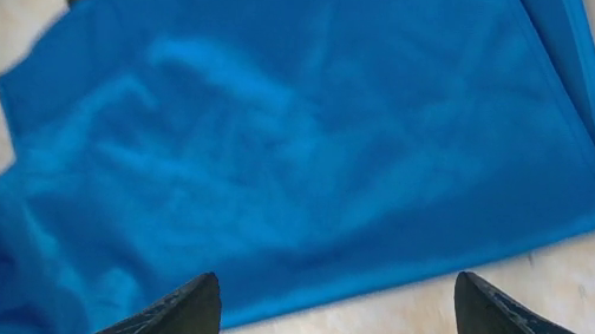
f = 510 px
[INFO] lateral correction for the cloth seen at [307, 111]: left
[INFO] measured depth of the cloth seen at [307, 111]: 32.0 cm
